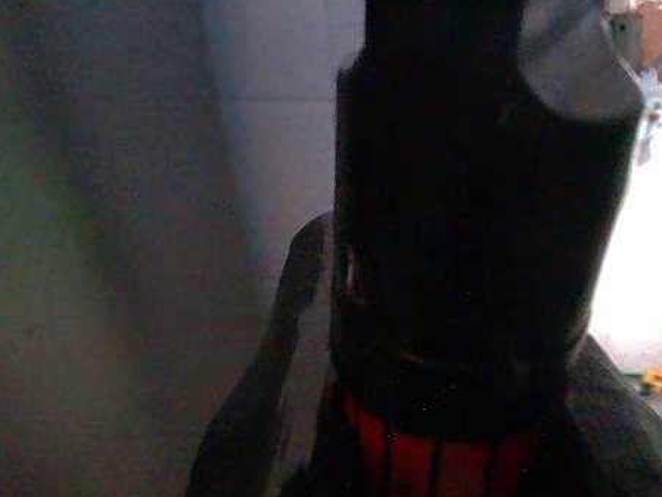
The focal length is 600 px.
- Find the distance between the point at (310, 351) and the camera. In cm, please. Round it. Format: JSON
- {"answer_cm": 7}
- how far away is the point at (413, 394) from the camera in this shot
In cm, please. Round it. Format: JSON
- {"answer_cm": 6}
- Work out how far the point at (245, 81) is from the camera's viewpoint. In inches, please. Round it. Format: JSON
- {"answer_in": 27}
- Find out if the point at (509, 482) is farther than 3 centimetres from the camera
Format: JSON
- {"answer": true}
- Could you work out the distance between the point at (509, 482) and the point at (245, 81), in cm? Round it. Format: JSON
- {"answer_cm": 67}
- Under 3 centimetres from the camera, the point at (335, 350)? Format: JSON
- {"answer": false}
